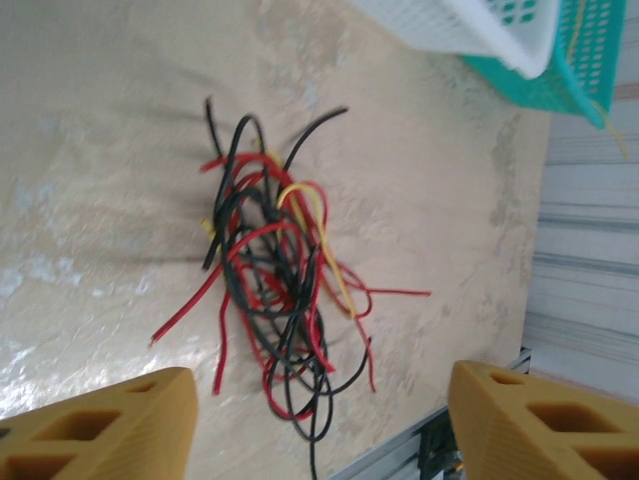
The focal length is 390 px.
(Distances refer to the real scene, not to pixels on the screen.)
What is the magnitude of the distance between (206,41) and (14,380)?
187 mm

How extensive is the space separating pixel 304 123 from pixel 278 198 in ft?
0.22

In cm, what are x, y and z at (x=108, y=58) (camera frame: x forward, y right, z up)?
(17.7, -9.5, 8.2)

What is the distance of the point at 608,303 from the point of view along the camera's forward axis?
664 millimetres

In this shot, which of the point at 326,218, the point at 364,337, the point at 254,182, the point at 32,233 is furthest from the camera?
the point at 364,337

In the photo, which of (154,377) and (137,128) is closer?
(154,377)

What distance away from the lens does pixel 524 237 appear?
0.64 metres

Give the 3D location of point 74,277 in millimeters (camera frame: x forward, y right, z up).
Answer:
(178, -111, -18)

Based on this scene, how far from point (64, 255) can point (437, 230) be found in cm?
34.8

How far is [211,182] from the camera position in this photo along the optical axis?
0.728 ft

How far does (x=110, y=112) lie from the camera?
0.18 metres

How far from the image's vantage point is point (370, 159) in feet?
1.06

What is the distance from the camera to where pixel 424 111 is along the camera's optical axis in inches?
14.74

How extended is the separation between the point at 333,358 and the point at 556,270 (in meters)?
0.59

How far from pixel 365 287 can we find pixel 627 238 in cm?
57.2

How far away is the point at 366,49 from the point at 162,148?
0.19m

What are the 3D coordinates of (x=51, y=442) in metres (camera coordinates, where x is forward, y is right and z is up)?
(0.061, -0.042, -0.032)

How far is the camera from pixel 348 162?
30.5 centimetres

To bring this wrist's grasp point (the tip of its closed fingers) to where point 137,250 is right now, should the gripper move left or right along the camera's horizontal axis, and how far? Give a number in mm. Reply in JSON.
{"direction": "left", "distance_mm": 91}

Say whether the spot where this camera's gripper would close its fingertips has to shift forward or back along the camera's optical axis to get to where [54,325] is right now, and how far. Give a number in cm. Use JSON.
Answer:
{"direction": "forward", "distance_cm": 8.0}

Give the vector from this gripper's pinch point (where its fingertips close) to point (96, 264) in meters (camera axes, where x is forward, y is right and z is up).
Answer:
(0.090, -0.105, 0.021)

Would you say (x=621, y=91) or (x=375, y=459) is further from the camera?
(x=621, y=91)

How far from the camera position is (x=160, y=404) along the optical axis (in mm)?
74

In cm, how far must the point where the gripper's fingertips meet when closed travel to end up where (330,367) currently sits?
18.6

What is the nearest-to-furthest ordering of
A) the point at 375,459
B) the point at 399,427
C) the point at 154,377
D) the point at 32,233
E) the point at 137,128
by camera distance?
the point at 154,377, the point at 32,233, the point at 137,128, the point at 375,459, the point at 399,427

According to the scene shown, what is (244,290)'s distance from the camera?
0.23m

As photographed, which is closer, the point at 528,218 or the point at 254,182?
the point at 254,182
